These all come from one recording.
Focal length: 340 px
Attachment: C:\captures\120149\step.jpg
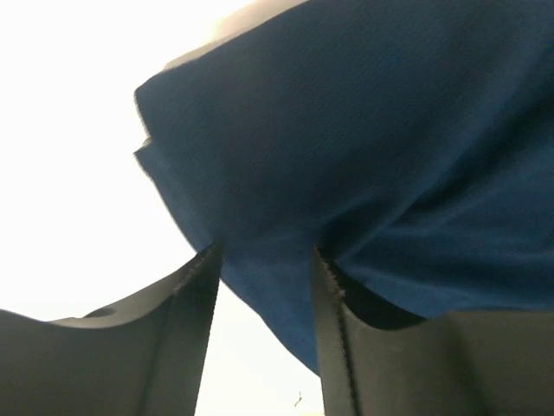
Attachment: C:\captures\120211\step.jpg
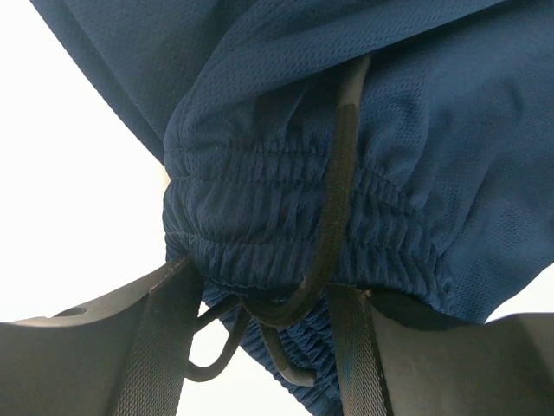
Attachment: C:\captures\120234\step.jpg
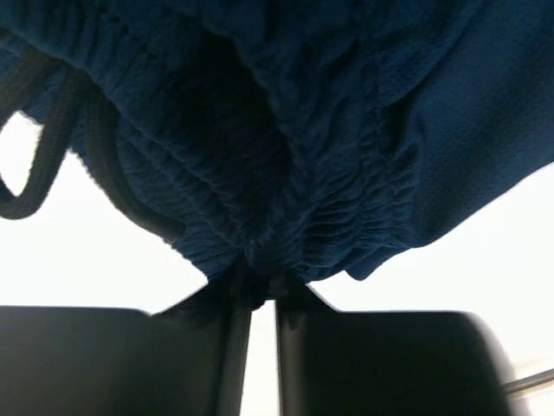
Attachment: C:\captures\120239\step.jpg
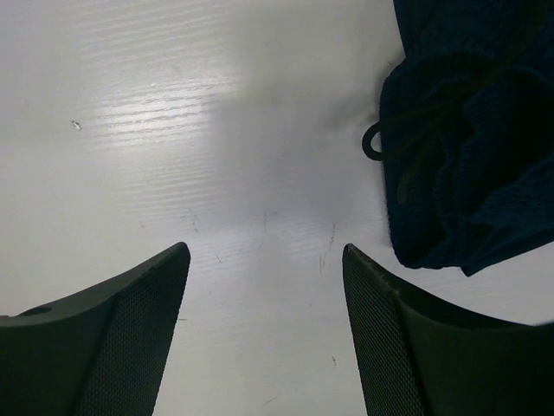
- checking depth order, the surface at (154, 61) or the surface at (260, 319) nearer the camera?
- the surface at (154, 61)
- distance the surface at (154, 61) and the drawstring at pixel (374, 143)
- approximately 6.2 inches
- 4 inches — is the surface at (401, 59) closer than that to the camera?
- no
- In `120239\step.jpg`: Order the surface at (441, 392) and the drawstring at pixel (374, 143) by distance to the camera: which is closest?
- the surface at (441, 392)
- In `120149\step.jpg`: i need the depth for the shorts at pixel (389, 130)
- approximately 4.7 inches
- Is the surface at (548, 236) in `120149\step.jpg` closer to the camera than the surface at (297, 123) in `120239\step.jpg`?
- yes
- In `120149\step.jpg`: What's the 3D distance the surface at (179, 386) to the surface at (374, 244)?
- approximately 4.0 inches
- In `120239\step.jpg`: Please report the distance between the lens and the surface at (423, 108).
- approximately 8.2 inches
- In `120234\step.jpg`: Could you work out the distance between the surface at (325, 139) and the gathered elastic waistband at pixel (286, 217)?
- approximately 0.9 inches
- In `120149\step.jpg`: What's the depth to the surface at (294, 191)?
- approximately 5.3 inches
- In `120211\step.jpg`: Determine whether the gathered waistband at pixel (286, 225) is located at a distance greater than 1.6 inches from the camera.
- yes
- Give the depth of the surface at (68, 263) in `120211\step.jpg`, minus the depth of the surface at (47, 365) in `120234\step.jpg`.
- 4.3 inches
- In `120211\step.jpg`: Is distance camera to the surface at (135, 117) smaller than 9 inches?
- yes
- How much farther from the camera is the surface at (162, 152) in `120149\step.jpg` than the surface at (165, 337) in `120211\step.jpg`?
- 1.0 inches
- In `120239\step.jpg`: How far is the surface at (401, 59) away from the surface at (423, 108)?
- approximately 1.6 inches
